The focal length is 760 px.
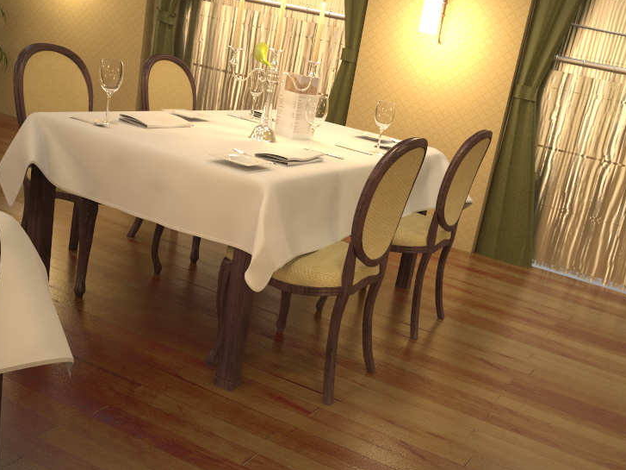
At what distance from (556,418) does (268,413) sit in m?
1.13

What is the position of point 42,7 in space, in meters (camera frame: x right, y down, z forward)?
(-2.22, -1.87, 6.52)

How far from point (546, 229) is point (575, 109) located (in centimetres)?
79

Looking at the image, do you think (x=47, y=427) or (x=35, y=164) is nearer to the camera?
(x=47, y=427)

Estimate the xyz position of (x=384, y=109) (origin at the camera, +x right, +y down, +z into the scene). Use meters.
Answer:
(0.31, -0.54, 3.32)

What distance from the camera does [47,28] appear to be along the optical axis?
6525 millimetres

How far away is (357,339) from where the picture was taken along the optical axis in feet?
10.8

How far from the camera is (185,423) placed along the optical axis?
2.39 metres

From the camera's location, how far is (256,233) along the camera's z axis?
2.37 m

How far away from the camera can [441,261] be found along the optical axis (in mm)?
3612

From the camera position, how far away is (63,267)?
139 inches

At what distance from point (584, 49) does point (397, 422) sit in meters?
3.14

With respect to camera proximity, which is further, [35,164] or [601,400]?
[601,400]

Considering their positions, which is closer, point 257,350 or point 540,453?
point 540,453

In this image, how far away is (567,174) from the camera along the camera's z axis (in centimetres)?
487

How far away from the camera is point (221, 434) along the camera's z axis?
2362 mm

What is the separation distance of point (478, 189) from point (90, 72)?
3363 mm

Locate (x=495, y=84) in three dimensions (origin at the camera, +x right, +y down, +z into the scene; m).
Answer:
(1.16, -0.96, 4.82)

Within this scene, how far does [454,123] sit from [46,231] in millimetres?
2885

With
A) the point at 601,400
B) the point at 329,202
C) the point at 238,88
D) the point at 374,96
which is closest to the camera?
the point at 329,202

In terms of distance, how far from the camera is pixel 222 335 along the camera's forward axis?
261cm

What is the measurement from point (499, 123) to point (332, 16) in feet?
4.85

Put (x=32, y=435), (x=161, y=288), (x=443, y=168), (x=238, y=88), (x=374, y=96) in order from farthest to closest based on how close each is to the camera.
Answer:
(x=238, y=88) > (x=374, y=96) > (x=443, y=168) > (x=161, y=288) > (x=32, y=435)
